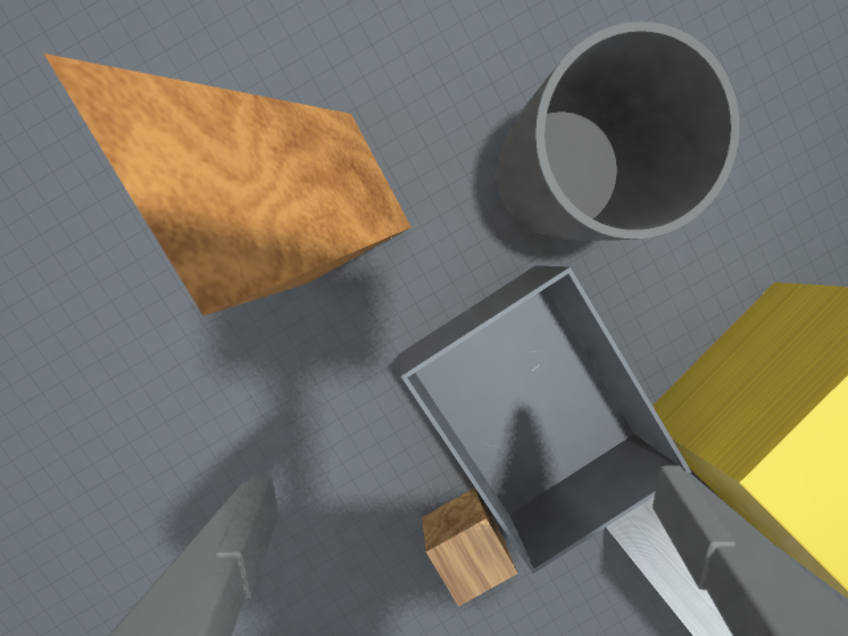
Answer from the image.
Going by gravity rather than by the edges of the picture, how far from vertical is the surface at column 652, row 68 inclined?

1°

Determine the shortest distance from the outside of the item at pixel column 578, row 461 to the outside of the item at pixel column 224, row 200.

5 centimetres

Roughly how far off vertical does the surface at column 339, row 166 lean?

22°

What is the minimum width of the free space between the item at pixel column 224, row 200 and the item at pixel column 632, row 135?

4 centimetres

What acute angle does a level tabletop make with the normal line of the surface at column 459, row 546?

90°

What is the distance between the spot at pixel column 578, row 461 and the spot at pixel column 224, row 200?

21 centimetres

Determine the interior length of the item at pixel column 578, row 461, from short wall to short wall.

10 centimetres

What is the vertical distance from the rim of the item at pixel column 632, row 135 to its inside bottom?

8 centimetres

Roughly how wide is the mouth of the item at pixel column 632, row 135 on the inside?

6 centimetres

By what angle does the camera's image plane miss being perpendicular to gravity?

8°

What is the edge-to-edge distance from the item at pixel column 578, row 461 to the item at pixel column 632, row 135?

1 centimetre

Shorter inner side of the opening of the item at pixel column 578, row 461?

8 centimetres

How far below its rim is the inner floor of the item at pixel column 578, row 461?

5 centimetres

